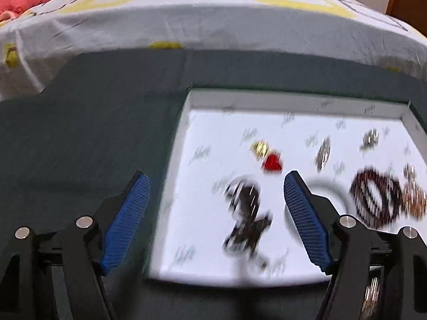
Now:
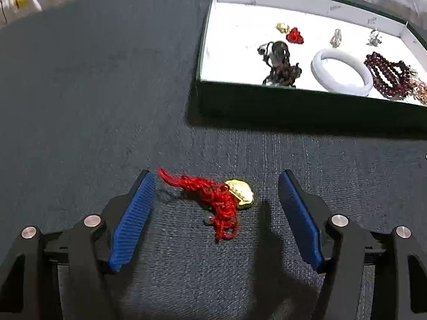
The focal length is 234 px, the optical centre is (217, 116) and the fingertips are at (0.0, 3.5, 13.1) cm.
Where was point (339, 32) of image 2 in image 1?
[327, 142]
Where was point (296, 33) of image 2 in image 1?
[274, 161]
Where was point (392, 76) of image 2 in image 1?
[382, 196]
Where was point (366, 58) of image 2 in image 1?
[354, 180]
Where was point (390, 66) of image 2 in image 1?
[382, 180]
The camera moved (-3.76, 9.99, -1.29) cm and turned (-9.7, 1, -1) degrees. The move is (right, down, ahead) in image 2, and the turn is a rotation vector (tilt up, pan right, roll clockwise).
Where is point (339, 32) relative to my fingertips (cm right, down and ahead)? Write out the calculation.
Match in image 1: (327, 142)
Lens distortion: too large to triangulate
Depth ≈ 25.5 cm
Right of the camera ≈ 15.5 cm
Down from the camera ≈ -10.7 cm
From the fingertips = (right, down, depth) − fingertips = (15.5, -10.7, 25.5) − (0.0, 3.5, 13.1) = (15.5, -14.2, 12.4) cm
Between the fingers? no
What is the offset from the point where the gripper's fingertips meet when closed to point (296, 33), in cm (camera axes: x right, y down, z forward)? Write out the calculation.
Match in image 1: (274, 161)
Lens distortion: too large to triangulate
Depth ≈ 24.4 cm
Right of the camera ≈ 9.0 cm
Down from the camera ≈ -9.4 cm
From the fingertips = (right, down, depth) − fingertips = (9.0, -9.4, 24.4) − (0.0, 3.5, 13.1) = (9.0, -12.9, 11.3) cm
Between the fingers? no
